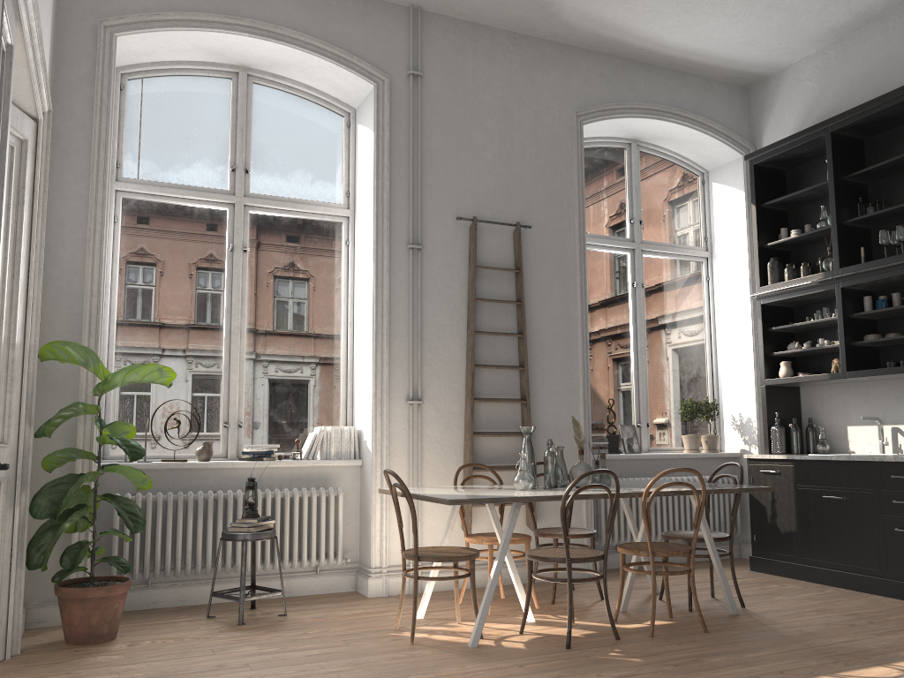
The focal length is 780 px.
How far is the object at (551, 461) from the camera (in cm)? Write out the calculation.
Edge pixels: (550, 439), (551, 489)
Actual size ≈ 31.2 cm
Size in the image = sqrt((551 - 550)^2 + (489 - 439)^2) = 50 px
Depth = focal length * actual size / size in the image = 780 * 31.2 / 50 = 486.7 cm
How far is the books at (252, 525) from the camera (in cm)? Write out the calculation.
Edge pixels: (230, 525), (274, 524)
Actual size ≈ 28.1 cm
Size in the image = sqrt((274 - 230)^2 + (525 - 524)^2) = 44 px
Depth = focal length * actual size / size in the image = 780 * 28.1 / 44 = 498.1 cm
